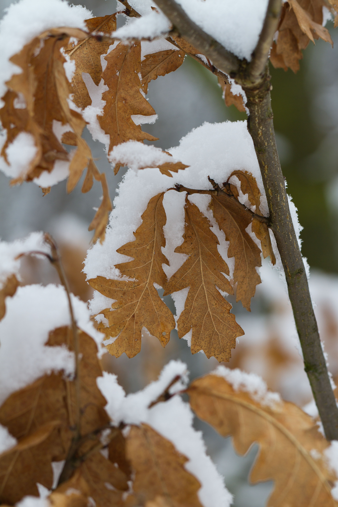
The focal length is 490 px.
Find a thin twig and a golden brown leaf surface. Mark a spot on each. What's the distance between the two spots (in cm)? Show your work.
Thin twig: pixel (225, 195), depth ≈ 29.7 cm
Golden brown leaf surface: pixel (139, 289), depth ≈ 30.7 cm
Gap in the image plane ≈ 7.8 cm
Depth gap = 30.7 - 29.7 = 1.0 cm
Straight-line distance = √(gap in the image plane² + depth gap²) = √(7.8² + 1.0²) = 7.9 cm
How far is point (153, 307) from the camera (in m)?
0.310
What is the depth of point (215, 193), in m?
0.297
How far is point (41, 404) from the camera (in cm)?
23.1
